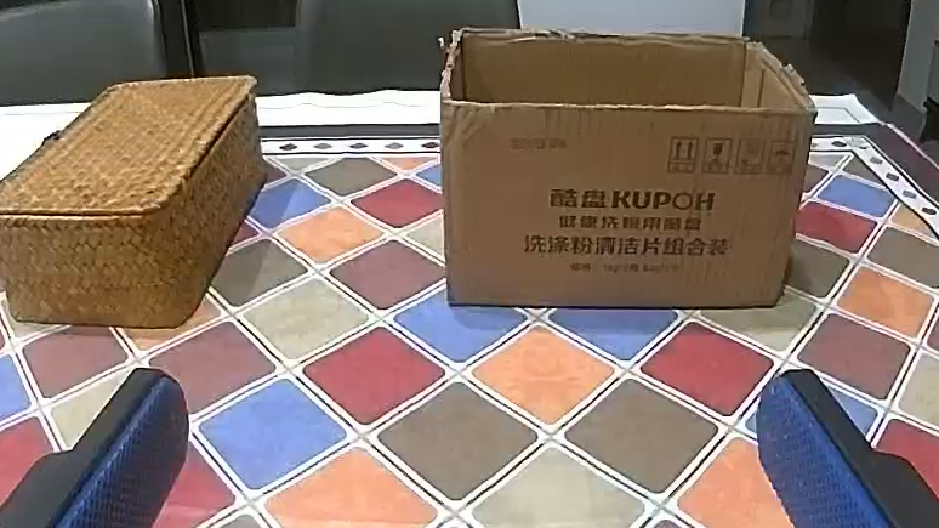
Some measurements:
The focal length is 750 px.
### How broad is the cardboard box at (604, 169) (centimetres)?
Approx. 23 centimetres.

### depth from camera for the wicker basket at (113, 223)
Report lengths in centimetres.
Approx. 44 centimetres.

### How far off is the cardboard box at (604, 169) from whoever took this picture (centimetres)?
Approx. 45 centimetres.

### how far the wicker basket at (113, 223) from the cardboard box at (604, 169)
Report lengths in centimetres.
Approx. 31 centimetres.

